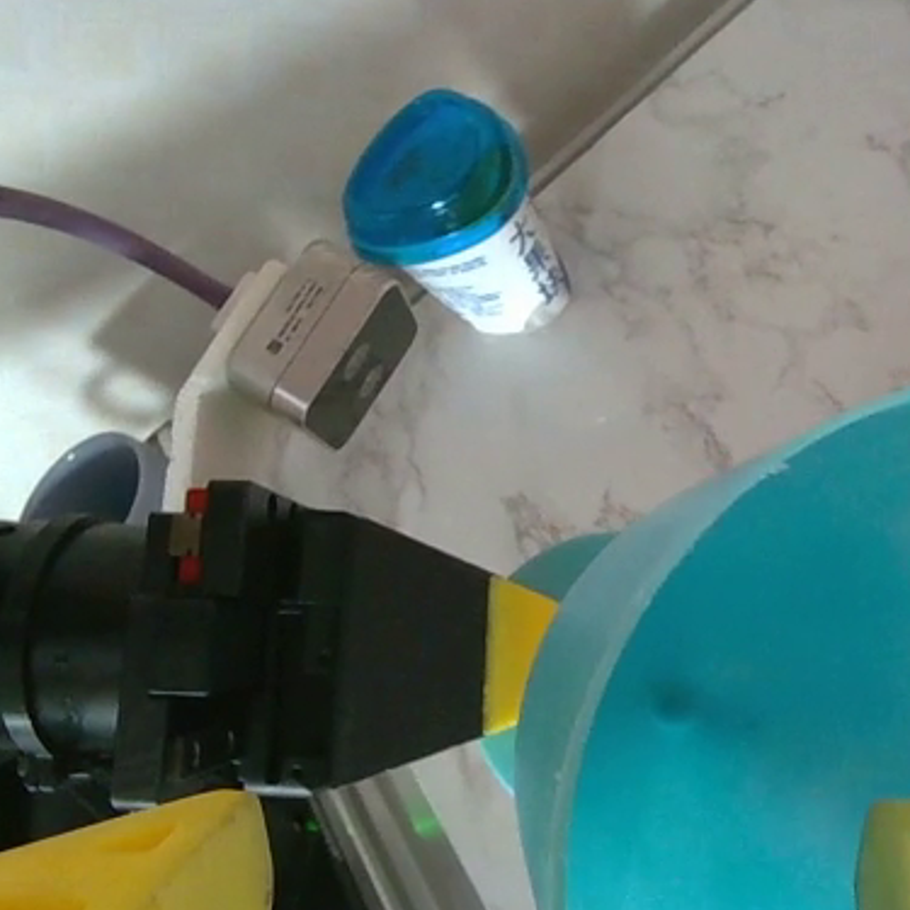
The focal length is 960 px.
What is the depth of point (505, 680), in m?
0.206
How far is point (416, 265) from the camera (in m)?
0.466
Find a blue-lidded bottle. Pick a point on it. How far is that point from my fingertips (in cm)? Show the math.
Where the fingertips would meet: pixel (563, 845), depth ≈ 9.3 cm
Blue-lidded bottle: pixel (438, 200), depth ≈ 46.1 cm
Ahead = object depth − fingertip depth = 46.1 − 9.3 = 36.8 cm
Right of the fingertips ≈ -5.8 cm
Down from the fingertips ≈ -16.9 cm
Distance = √(ahead² + right² + down²) = √(36.8² + (-5.8)² + (-16.9)²) = 40.9 cm
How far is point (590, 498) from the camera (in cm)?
46.5
